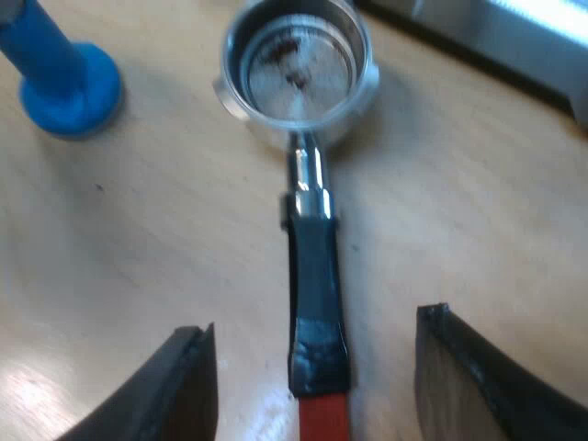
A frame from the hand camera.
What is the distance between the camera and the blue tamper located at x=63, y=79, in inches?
about 10.4 inches
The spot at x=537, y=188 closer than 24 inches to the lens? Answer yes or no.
yes
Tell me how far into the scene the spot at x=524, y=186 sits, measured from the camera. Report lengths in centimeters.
about 26.8 centimeters
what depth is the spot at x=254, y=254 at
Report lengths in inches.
about 10.5 inches
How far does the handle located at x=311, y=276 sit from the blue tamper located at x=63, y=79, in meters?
about 0.149 meters
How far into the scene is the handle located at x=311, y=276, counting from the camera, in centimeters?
about 23.0 centimeters
